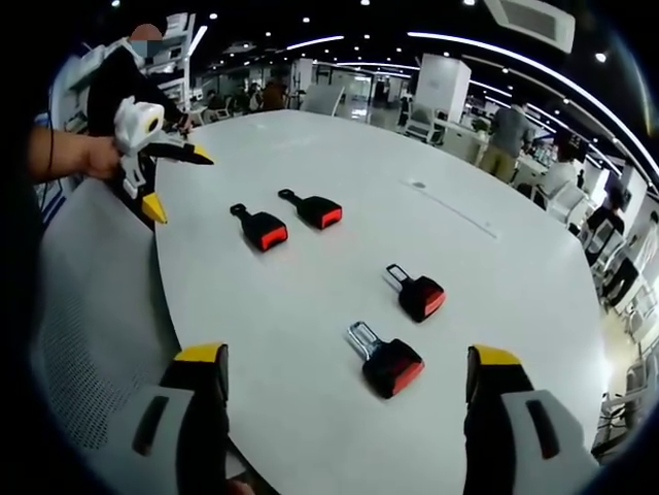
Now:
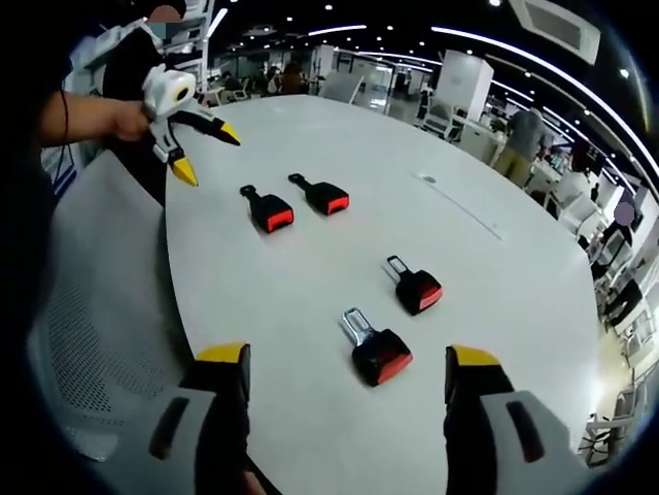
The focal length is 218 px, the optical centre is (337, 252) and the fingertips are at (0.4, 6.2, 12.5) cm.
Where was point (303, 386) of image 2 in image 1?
[313, 404]
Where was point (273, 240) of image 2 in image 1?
[268, 258]
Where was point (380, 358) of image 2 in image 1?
[393, 369]
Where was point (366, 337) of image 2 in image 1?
[374, 350]
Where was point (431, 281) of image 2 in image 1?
[434, 286]
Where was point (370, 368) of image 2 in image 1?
[382, 380]
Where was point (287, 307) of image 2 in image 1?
[289, 325]
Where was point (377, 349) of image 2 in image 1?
[389, 360]
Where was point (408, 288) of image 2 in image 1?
[410, 295]
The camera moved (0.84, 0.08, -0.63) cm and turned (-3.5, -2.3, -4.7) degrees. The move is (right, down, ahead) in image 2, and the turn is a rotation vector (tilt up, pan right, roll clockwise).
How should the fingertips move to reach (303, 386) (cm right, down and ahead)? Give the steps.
Same point in image 1: (313, 404)
Lens distortion: too large to triangulate
Depth ≈ 18.4 cm
Right of the camera ≈ -3.4 cm
Down from the camera ≈ 13.2 cm
Offset = (right, down, depth) − fingertips = (-3.4, 13.2, 18.4) − (0.4, 6.2, 12.5) = (-3.8, 7.0, 5.9) cm
Between the fingers? no
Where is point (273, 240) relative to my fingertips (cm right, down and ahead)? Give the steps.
Same point in image 1: (268, 258)
Lens distortion: small
Without the rotation = (268, 258) rotated by (3.5, 2.3, 4.7) degrees = (278, 239)
Parallax in x = 278 − 273 = 5 px, too small to triangulate
Depth ≈ 31.1 cm
Right of the camera ≈ -9.5 cm
Down from the camera ≈ -1.7 cm
Offset = (right, down, depth) − fingertips = (-9.5, -1.7, 31.1) − (0.4, 6.2, 12.5) = (-9.9, -7.9, 18.6) cm
Between the fingers? no
